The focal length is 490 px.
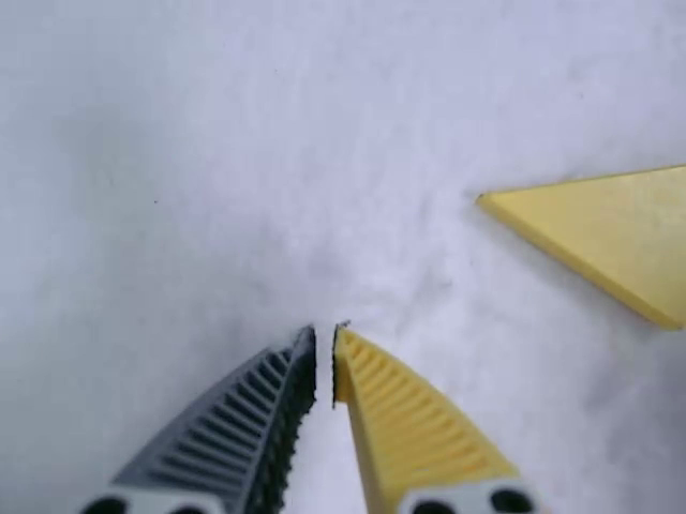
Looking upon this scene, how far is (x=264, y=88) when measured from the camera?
15.2 centimetres

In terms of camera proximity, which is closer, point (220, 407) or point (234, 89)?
point (220, 407)

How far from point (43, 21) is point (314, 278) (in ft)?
0.401

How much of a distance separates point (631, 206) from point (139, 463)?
13.6 cm

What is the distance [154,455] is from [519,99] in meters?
0.135

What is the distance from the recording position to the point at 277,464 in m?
0.093

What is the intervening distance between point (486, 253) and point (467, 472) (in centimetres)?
7.1

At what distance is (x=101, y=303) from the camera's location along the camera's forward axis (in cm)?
14.4

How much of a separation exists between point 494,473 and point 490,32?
0.127 meters

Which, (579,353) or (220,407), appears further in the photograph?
(579,353)

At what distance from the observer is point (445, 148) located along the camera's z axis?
0.147 m

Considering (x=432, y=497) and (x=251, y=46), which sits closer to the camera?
(x=432, y=497)

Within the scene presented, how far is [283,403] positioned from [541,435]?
0.076 metres

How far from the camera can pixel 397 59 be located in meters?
0.152

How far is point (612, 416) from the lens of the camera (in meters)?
0.134

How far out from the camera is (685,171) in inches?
5.39

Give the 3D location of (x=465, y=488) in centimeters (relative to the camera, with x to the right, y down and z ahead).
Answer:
(2.2, 4.0, 8.1)

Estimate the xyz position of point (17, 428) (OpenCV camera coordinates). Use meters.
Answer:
(-0.090, 0.051, 0.139)

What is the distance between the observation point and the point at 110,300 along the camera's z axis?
144 mm

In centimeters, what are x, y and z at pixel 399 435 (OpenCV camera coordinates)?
(1.3, 3.6, 9.6)

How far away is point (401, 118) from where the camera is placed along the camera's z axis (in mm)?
149
